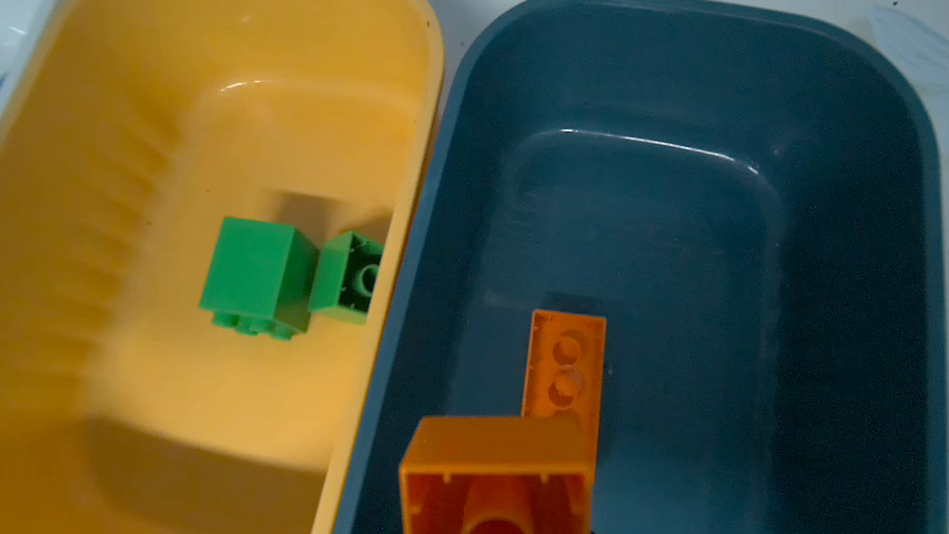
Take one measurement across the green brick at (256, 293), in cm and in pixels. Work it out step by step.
Actual size ≈ 4.5 cm
Opposite edges: (251, 334), (267, 222)
Size in pixels = √((267 − 251)² + (334 − 222)²) = 113 px
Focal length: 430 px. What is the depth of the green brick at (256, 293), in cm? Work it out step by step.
Distance from the camera = focal length × actual size / size in pixels = 430 × 4.5 / 113 = 17.1 cm
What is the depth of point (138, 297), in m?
0.21
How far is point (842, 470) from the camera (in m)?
0.15
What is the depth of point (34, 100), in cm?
16.6
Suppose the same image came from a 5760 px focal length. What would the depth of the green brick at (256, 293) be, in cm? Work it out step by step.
Distance from the camera = focal length × actual size / size in pixels = 5760 × 4.5 / 113 = 229.4 cm
